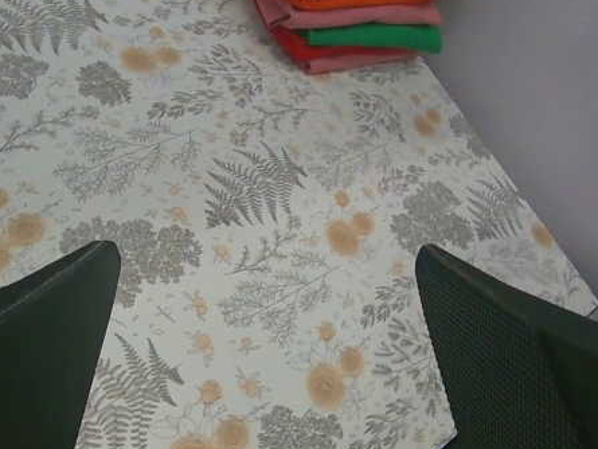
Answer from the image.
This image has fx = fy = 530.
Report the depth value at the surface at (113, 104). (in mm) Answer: The surface at (113, 104) sits about 547 mm away.
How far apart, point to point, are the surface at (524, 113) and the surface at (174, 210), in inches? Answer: 23.3 in
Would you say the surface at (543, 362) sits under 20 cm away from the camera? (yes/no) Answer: Yes
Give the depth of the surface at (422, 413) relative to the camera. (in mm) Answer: About 554 mm from the camera.
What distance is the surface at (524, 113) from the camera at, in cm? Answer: About 83.2 cm.
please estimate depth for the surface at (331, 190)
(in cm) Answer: The surface at (331, 190) sits about 64.1 cm away.
